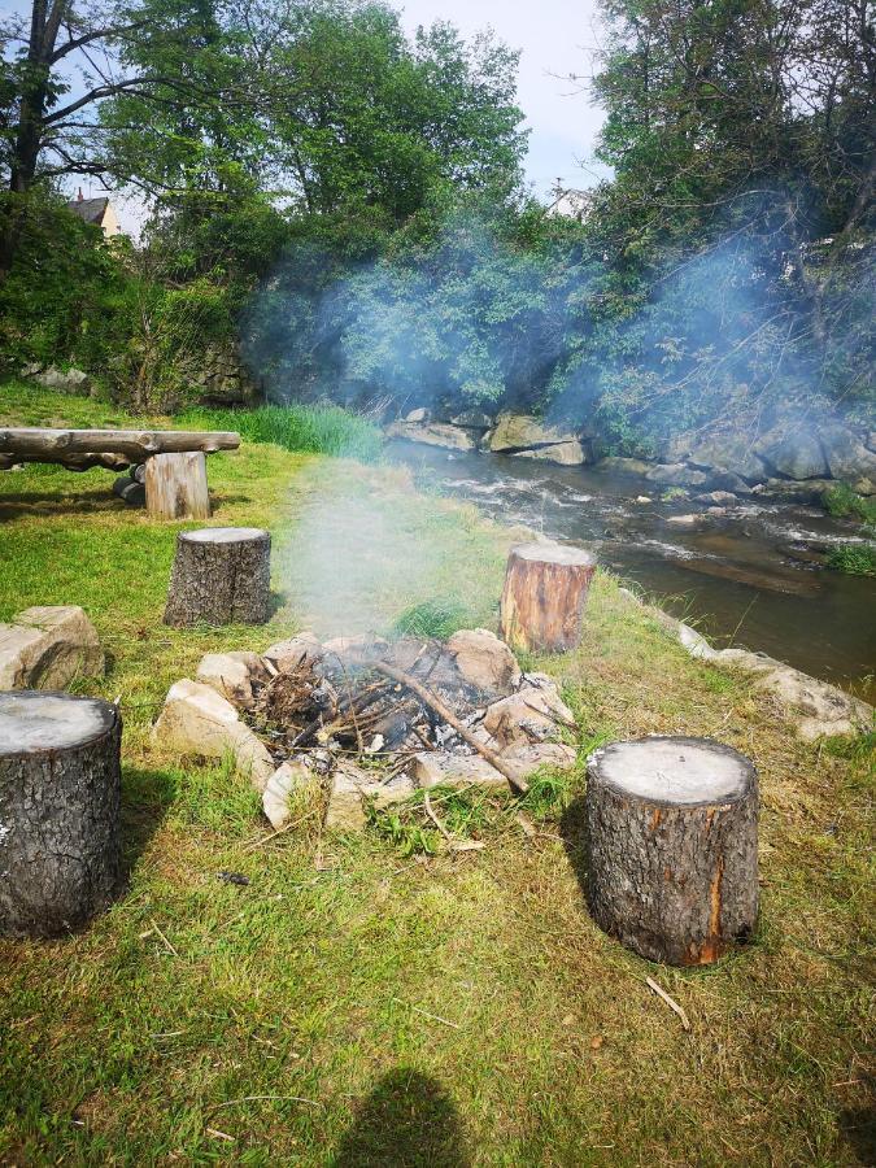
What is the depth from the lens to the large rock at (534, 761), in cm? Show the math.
Opposite edges: (504, 759), (576, 752)
True size across the view ~ 33.6 cm
Size in pixels = sqrt((576 - 504)**2 + (759 - 752)**2) = 72 px
Focal length ~ 660 px
Distance = focal length * true size / size in pixels = 660 * 33.6 / 72 = 308.0 cm
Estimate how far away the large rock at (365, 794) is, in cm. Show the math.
Opposite edges: (327, 794), (413, 794)
True size across the view ~ 35.7 cm
Size in pixels = 413 - 327 = 86 px
Distance = focal length * true size / size in pixels = 660 * 35.7 / 86 = 274.0 cm
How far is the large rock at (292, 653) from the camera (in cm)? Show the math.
Opposite edges: (266, 662), (319, 640)
True size across the view ~ 32.8 cm
Size in pixels = sqrt((319 - 266)**2 + (662 - 640)**2) = 57 px
Distance = focal length * true size / size in pixels = 660 * 32.8 / 57 = 379.8 cm
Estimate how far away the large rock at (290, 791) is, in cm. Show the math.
Opposite edges: (305, 763), (266, 819)
True size across the view ~ 28.9 cm
Size in pixels = sqrt((305 - 266)**2 + (819 - 763)**2) = 68 px
Distance = focal length * true size / size in pixels = 660 * 28.9 / 68 = 280.5 cm
